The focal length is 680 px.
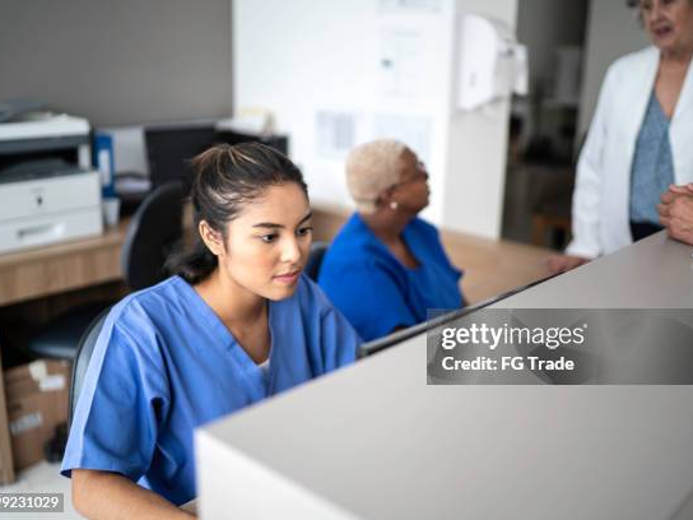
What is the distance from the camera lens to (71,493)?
1.03m

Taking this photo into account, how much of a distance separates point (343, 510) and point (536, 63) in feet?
16.9

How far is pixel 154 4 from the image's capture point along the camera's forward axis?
3192mm

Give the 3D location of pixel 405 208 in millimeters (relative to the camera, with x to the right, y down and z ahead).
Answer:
(161, -140, 1842)

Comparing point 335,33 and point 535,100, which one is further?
point 535,100

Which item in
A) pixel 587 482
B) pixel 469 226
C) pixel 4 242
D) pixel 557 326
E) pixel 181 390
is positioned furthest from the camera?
pixel 469 226

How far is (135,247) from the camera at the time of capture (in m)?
2.38

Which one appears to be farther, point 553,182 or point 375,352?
point 553,182

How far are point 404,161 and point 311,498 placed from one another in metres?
1.48

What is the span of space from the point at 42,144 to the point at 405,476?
7.74 feet

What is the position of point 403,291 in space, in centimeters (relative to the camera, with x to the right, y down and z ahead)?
(15, 8, 179)

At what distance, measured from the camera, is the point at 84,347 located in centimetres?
122

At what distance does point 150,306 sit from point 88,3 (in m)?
2.30

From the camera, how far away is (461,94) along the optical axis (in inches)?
106

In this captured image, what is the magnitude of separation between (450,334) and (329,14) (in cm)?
263

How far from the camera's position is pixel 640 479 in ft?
1.58

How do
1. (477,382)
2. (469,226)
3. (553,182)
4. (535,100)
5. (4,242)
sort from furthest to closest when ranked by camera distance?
(535,100)
(553,182)
(469,226)
(4,242)
(477,382)

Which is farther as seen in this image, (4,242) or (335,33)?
(335,33)

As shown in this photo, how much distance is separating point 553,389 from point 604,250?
5.13 feet

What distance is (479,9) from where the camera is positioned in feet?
8.73

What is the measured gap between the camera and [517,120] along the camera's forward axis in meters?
5.00

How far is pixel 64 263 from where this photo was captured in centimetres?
248

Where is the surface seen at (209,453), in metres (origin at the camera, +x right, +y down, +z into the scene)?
(-0.09, 0.13, 0.47)
